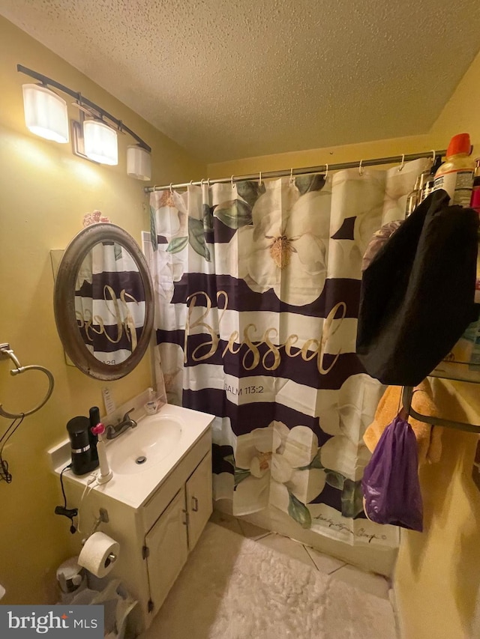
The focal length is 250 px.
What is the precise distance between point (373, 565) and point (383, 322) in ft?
5.32

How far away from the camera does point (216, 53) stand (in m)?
0.91

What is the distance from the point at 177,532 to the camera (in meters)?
1.20

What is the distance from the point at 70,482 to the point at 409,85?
218cm

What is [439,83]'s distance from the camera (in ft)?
3.34

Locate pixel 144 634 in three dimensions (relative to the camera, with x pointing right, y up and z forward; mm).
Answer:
(-423, -1398, 1107)

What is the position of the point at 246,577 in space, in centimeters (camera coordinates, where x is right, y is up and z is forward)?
(3, -138, 133)

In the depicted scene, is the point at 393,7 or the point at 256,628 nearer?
the point at 393,7

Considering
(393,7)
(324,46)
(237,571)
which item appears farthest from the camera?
(237,571)

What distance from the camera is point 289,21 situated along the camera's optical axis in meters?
0.78

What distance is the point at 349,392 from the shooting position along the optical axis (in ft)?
4.00

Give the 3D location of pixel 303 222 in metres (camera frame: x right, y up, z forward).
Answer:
(0.29, 0.44, 1.14)

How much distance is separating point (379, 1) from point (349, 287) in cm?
87

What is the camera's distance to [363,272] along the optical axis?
22.1 inches

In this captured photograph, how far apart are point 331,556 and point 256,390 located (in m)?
1.07

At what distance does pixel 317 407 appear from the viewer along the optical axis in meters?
1.23

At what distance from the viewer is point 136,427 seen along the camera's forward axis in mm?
1357

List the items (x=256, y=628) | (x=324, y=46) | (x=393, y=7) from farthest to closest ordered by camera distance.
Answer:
(x=256, y=628)
(x=324, y=46)
(x=393, y=7)

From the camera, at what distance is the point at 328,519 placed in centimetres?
137

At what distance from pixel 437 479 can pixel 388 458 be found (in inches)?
12.7

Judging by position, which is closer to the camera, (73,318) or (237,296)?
(73,318)

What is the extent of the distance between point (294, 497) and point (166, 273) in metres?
1.48

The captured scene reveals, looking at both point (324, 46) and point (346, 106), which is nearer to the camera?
point (324, 46)
